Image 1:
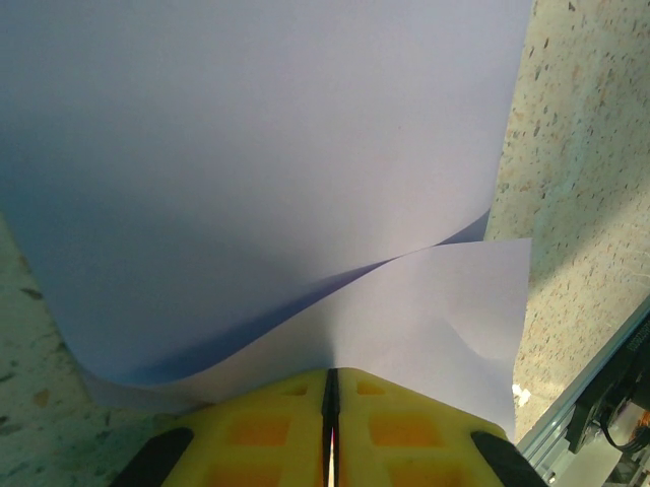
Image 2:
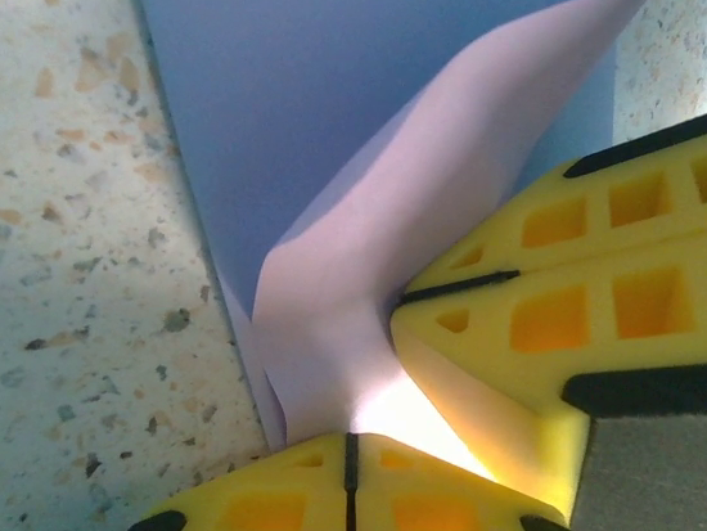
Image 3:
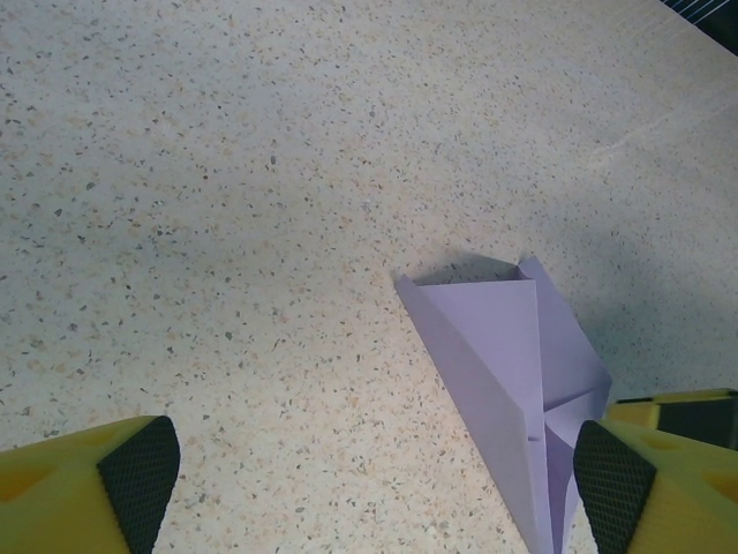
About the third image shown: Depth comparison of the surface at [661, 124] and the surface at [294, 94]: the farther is the surface at [661, 124].
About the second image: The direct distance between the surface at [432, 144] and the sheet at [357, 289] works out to 1.1 inches.
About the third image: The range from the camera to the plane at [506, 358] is 11.2 inches.
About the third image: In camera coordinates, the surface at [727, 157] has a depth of 22.6 inches.
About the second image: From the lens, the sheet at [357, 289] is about 3.3 inches away.
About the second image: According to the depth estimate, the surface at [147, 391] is 2.7 inches from the camera.
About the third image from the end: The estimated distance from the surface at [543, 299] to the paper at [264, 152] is 6.0 inches.
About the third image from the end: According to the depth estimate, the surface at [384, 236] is 3.4 inches from the camera.
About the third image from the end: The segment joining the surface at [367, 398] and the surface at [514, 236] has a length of 3.2 inches.
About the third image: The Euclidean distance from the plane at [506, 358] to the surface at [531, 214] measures 5.3 inches.
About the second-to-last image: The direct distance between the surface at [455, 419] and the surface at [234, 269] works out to 1.7 inches.
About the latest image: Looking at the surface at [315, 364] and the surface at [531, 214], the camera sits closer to the surface at [315, 364].
